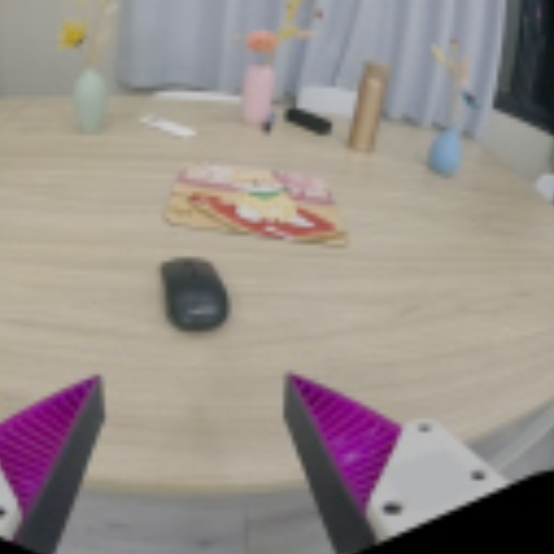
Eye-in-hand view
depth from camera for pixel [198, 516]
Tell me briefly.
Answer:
Pixel [198, 516] appears at a camera distance of 0.887 m.
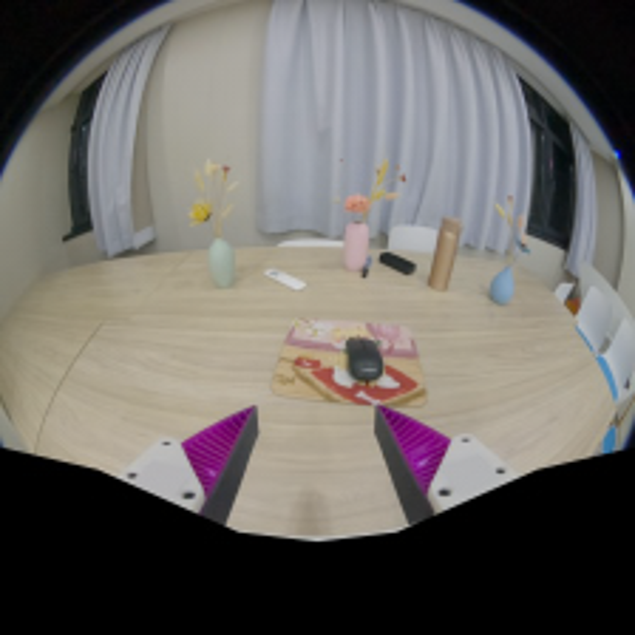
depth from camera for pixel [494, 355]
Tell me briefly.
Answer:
Pixel [494, 355] appears at a camera distance of 0.445 m.
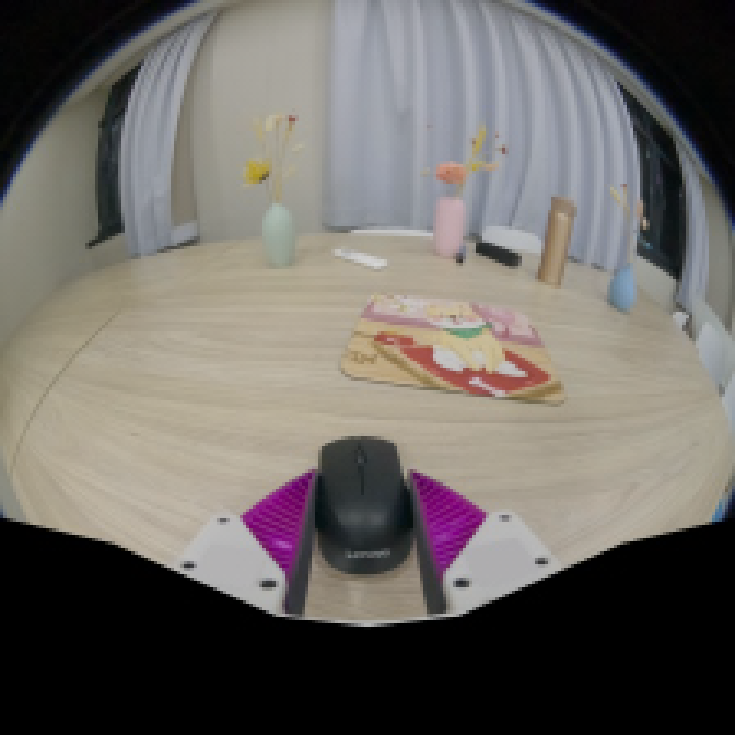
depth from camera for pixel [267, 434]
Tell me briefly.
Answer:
Pixel [267, 434] appears at a camera distance of 0.230 m.
